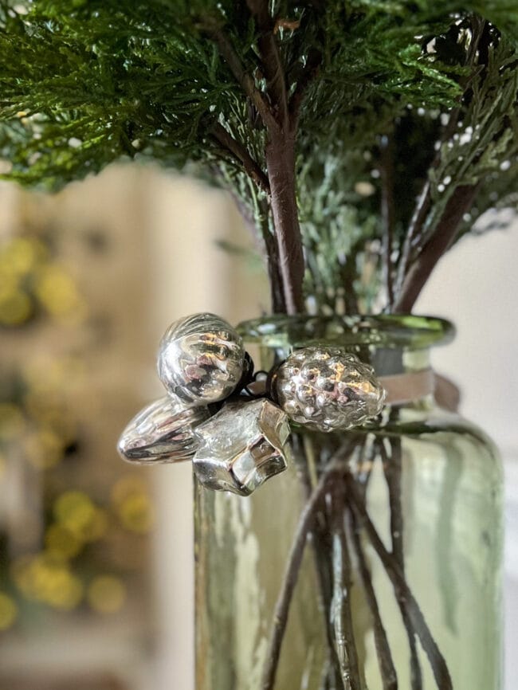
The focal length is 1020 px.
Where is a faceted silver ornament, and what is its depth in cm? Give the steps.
Pixel: (327, 389)
Edges: (275, 377), (383, 401)
Size in the image = sqrt((383 - 275)^2 + (401 - 377)^2) = 111 px
Actual size ≈ 3.6 cm
Depth = focal length * actual size / size in the image = 1020 * 3.6 / 111 = 33.1 cm
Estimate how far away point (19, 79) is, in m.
0.326
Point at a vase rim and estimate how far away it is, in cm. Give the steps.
Pixel: (348, 330)
Edges: (238, 330), (453, 331)
Size in the image = sqrt((453 - 238)^2 + (331 - 330)^2) = 215 px
Actual size ≈ 8.4 cm
Depth = focal length * actual size / size in the image = 1020 * 8.4 / 215 = 39.9 cm
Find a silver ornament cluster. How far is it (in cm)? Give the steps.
Pixel: (239, 413)
Edges: (129, 423), (380, 387)
Size in the image = sqrt((380 - 129)^2 + (423 - 387)^2) = 254 px
Actual size ≈ 8.3 cm
Depth = focal length * actual size / size in the image = 1020 * 8.3 / 254 = 33.3 cm
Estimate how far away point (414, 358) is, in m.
0.412
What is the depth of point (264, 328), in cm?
40.1
